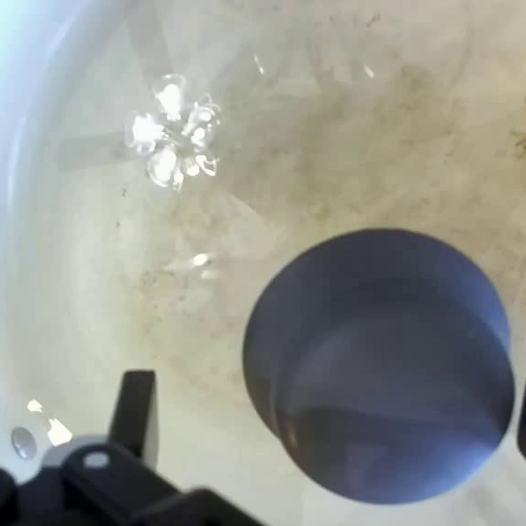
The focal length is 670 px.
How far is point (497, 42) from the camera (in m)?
0.225
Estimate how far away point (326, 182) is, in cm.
24.8
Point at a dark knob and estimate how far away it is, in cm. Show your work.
Pixel: (380, 367)
Edge pixels: (364, 229), (392, 504)
Size in pixels = √((392 − 364)² + (504 − 229)²) = 276 px
Real size ≈ 6.2 cm
Distance from the camera = focal length × real size ÷ size in pixels = 670 × 6.2 ÷ 276 = 15.1 cm
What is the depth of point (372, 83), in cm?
23.3
